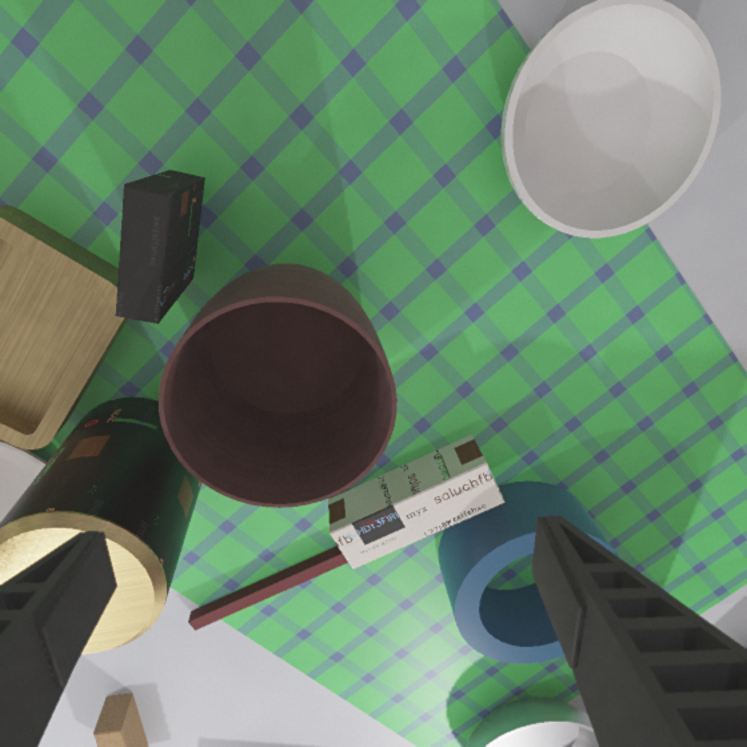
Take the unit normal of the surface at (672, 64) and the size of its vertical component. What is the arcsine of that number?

Approx. 37 deg

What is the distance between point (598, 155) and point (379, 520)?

Approx. 22.4 centimeters

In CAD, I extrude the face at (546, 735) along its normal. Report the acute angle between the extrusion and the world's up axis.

Approx. 0 deg

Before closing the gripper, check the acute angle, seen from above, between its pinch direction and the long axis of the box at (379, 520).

Approx. 24 deg

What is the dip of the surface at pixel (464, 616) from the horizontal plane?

Approx. 0 deg

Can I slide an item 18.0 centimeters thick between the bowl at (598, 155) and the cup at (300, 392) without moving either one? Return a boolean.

False

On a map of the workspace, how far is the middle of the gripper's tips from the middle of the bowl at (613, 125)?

Approx. 16.0 centimeters

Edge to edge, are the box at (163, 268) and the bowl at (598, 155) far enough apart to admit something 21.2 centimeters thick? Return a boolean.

False

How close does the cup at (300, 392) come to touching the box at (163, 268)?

Approx. 1.0 centimeters

